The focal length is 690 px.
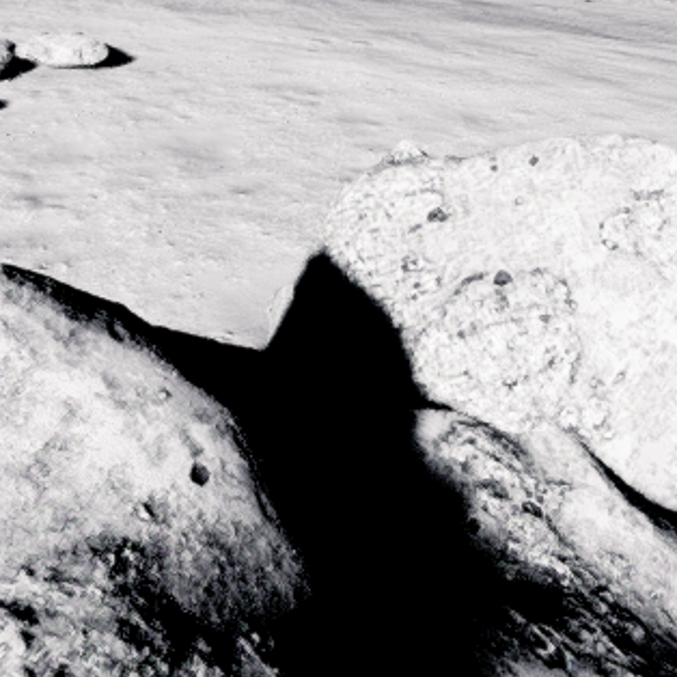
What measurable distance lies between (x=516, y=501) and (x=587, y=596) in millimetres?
508

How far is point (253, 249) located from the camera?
6.90 meters

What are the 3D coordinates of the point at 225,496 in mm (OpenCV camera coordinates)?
(-306, 413, 2033)

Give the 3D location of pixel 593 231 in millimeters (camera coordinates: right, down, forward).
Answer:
(1549, -659, 4046)

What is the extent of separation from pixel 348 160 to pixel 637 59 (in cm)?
952

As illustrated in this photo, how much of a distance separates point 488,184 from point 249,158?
199 inches

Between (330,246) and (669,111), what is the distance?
28.8 ft

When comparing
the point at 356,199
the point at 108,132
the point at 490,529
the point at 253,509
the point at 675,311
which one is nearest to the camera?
the point at 253,509

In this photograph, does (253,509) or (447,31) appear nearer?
(253,509)

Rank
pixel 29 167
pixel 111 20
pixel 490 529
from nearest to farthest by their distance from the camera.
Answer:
pixel 490 529
pixel 29 167
pixel 111 20

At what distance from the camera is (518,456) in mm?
3841

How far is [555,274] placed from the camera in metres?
4.04

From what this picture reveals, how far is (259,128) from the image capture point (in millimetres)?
9658

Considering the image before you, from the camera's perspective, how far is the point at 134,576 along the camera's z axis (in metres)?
1.75

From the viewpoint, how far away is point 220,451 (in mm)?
2083

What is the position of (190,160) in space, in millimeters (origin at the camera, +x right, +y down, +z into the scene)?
(-1884, -2318, 8679)

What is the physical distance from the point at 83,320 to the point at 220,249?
4.98 m

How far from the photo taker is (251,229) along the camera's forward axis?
284 inches

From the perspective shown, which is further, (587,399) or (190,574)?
(587,399)

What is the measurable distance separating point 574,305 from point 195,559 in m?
2.82

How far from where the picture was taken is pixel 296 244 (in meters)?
6.96

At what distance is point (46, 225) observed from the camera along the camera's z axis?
24.1 feet

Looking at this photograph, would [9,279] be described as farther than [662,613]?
No
